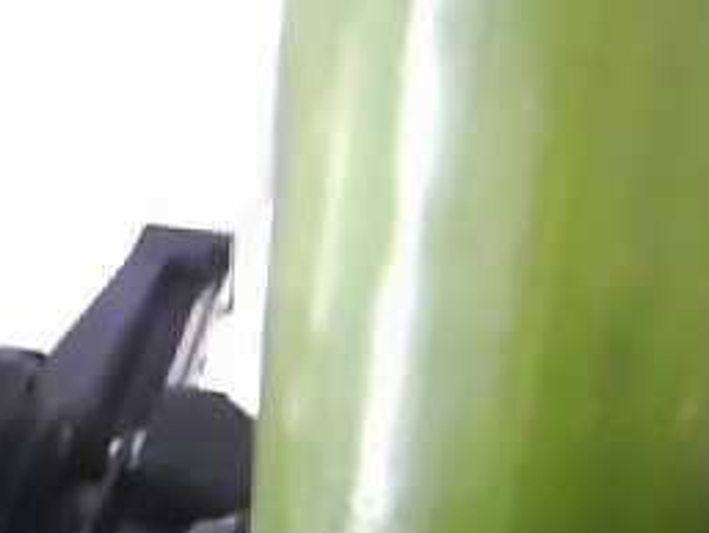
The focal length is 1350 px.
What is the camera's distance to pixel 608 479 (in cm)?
8.7

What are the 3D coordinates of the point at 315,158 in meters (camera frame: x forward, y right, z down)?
(0.093, -0.003, -0.007)

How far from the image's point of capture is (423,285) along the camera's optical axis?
8.8 centimetres

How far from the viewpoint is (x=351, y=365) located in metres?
0.093

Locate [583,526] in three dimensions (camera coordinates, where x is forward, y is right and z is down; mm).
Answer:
(88, 15, 17)

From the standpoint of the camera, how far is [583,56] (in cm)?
8.2

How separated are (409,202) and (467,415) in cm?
1.4

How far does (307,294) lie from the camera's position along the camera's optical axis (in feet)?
0.312

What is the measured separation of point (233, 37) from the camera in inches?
27.70

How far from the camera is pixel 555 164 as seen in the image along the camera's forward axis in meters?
0.083

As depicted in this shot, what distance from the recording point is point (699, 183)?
83 mm

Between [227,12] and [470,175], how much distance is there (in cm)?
62.8

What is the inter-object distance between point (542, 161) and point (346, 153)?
0.014 metres

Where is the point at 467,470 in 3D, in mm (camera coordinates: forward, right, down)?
(89, 7, 14)

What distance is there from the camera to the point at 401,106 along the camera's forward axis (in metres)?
0.087
